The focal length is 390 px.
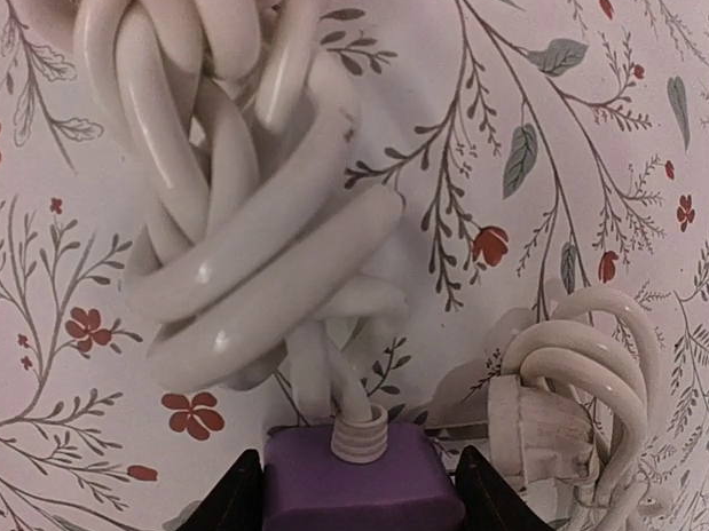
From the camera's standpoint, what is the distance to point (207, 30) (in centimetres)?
5.9

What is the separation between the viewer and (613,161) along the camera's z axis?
111mm

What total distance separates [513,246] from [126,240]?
0.337ft

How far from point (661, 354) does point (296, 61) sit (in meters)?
0.19

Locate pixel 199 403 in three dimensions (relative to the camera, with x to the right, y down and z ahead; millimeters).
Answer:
(-41, 36, 93)

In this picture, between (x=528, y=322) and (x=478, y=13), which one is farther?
(x=528, y=322)

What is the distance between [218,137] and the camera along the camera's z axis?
0.215 feet

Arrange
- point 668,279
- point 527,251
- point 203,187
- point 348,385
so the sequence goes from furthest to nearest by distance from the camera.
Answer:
point 668,279, point 527,251, point 348,385, point 203,187

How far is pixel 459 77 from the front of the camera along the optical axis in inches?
3.68

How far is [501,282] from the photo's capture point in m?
0.11

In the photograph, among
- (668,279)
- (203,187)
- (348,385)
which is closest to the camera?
(203,187)

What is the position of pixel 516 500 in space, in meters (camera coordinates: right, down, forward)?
(0.032, 0.047, 0.064)

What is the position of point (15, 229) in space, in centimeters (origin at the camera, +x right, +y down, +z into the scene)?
(-8.6, -0.9, 7.3)

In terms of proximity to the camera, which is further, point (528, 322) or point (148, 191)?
point (528, 322)

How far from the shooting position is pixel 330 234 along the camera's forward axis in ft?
0.20

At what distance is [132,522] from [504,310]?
138mm

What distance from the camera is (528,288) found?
0.11 metres

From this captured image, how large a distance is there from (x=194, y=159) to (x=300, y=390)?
5.1cm

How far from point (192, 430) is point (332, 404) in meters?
0.04

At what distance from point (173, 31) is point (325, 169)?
3.8 centimetres

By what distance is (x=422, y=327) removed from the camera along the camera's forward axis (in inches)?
4.09

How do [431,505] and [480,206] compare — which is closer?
[431,505]

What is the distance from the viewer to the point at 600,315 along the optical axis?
0.12 metres
